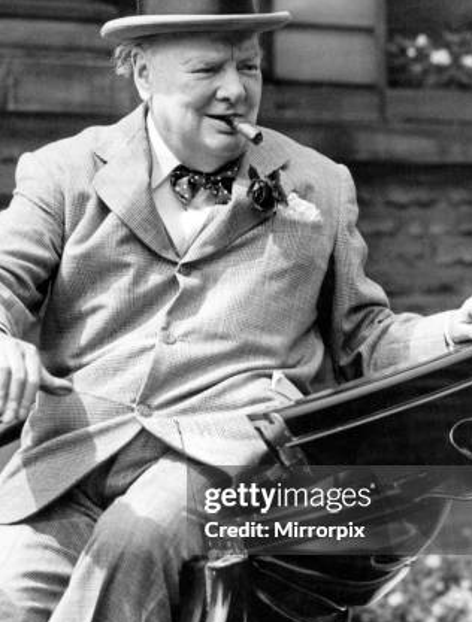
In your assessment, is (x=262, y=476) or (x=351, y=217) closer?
(x=262, y=476)

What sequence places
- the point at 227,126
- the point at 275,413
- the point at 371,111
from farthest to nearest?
the point at 371,111
the point at 227,126
the point at 275,413

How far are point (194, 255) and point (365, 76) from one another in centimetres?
451

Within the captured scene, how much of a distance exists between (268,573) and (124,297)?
50 centimetres

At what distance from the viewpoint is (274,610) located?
202 cm

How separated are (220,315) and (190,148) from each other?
25 cm

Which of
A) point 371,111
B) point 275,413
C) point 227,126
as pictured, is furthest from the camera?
point 371,111

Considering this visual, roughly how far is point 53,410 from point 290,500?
40cm

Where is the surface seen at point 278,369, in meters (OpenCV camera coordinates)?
(0.06, 0.08, 2.34)

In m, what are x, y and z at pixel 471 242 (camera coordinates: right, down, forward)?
(0.95, -0.28, 6.76)

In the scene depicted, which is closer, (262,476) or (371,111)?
(262,476)

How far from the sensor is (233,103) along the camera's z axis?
7.63 feet

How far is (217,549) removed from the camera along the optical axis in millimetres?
2012

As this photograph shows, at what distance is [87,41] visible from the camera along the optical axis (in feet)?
19.6

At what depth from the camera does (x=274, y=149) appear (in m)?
2.44

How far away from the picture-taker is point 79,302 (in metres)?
2.34

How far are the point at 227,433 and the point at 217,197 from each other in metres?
0.42

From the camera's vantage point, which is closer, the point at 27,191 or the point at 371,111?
the point at 27,191

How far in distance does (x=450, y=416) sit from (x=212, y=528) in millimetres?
319

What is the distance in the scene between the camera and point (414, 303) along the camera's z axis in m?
6.64

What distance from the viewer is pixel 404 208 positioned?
667cm

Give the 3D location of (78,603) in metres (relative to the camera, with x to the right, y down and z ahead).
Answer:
(-0.19, 0.36, 2.04)

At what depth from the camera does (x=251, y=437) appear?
2.07m
